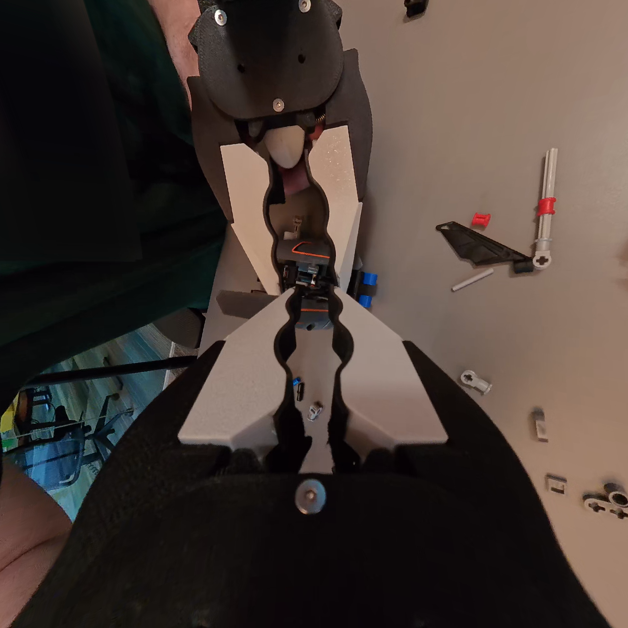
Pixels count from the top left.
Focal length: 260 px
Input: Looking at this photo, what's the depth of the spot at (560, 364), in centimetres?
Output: 14
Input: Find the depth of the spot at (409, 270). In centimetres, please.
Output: 19
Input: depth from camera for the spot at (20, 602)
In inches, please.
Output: 7
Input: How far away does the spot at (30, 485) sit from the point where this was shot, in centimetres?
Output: 23
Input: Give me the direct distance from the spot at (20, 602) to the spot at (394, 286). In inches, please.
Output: 13
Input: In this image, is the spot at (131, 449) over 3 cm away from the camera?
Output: Yes
